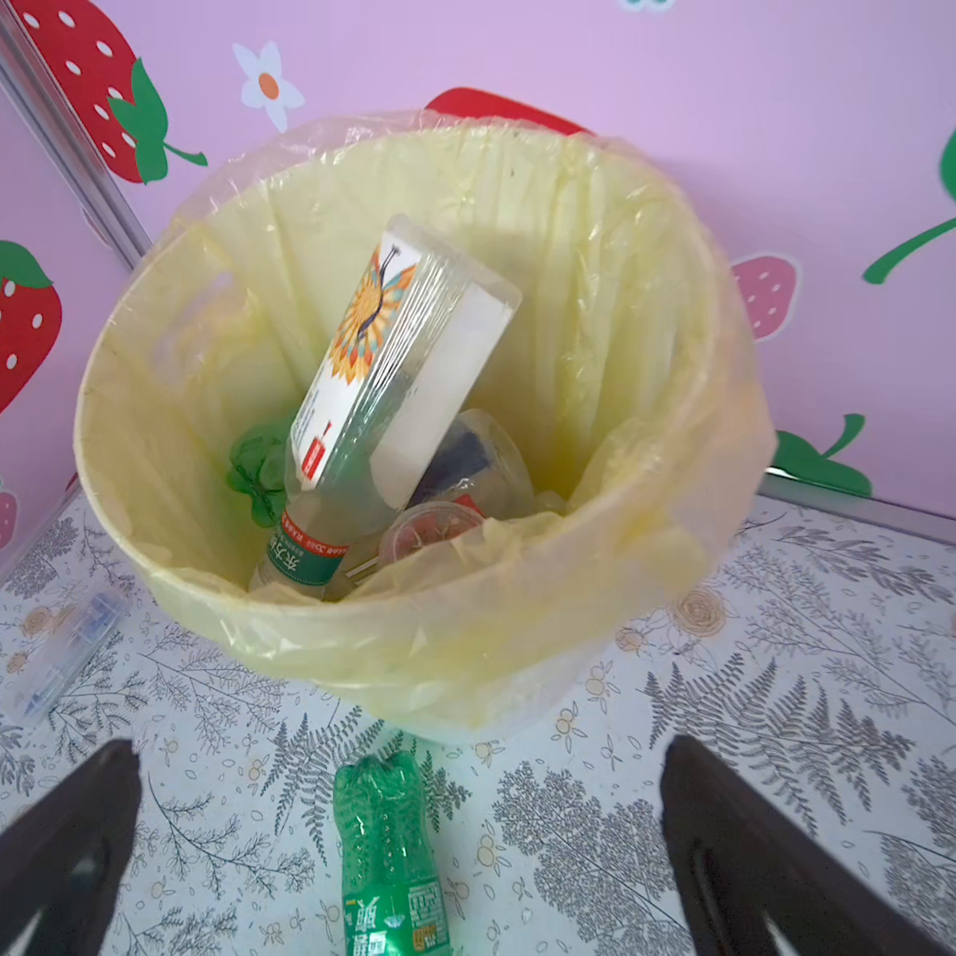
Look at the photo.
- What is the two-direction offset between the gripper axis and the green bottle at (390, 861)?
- left: 0.3 cm, then down: 25.2 cm
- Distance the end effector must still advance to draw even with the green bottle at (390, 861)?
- 12.4 cm
